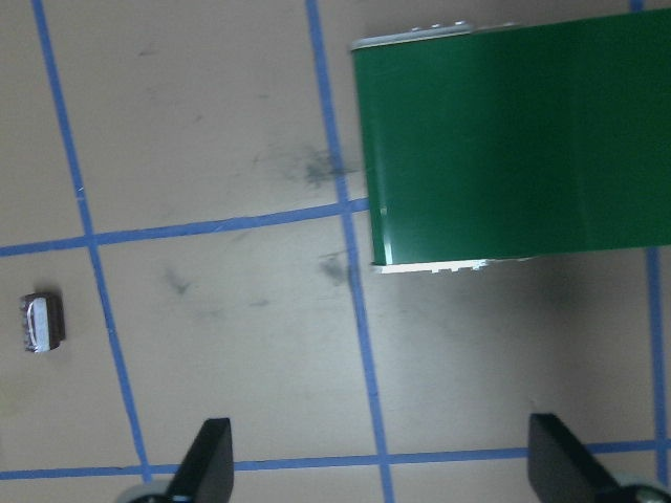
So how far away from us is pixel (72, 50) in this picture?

426 mm

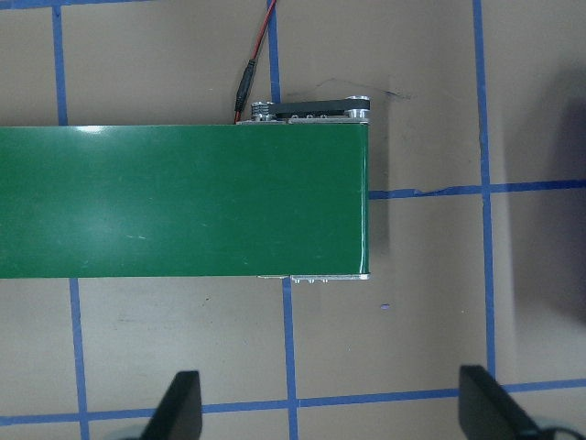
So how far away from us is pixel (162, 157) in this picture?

416 mm

